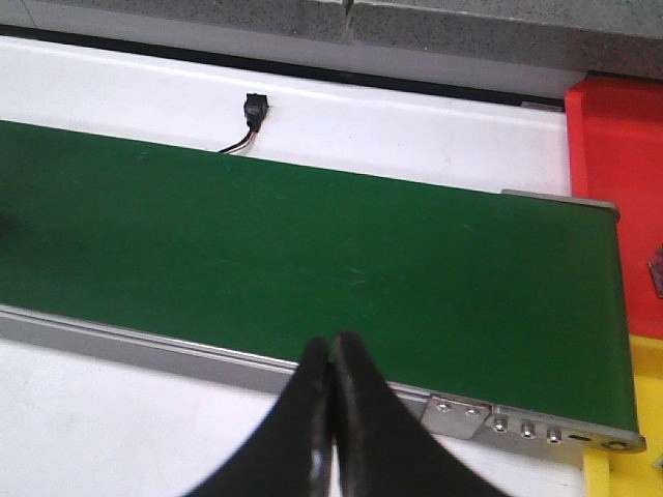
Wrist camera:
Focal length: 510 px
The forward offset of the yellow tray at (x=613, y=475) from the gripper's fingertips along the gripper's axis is 6 in.
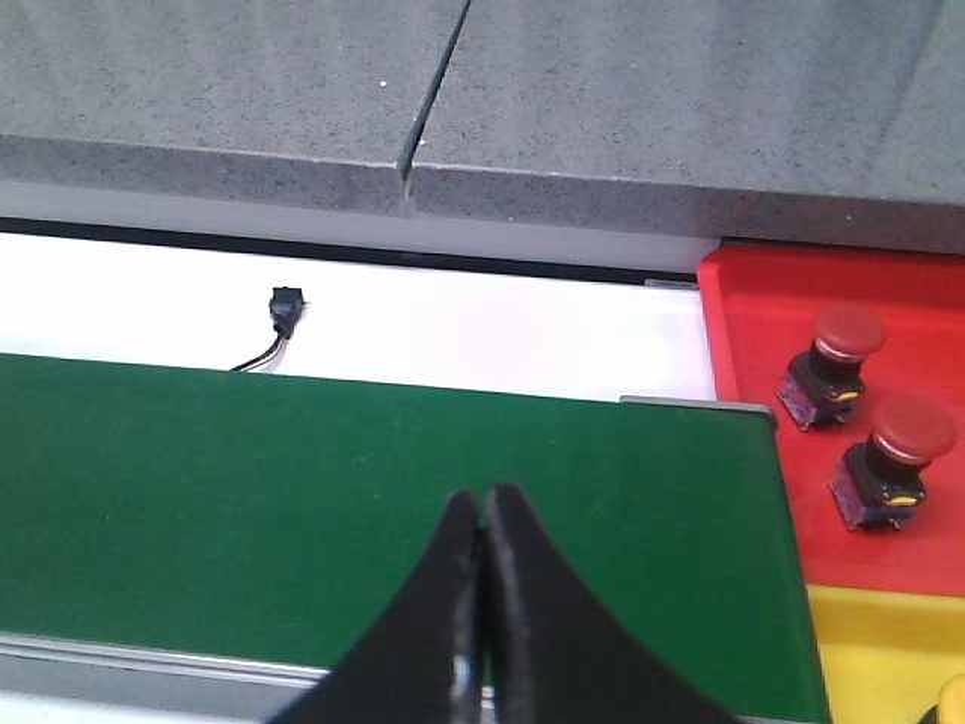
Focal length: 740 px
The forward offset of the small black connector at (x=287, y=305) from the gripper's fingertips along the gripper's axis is 15 in.
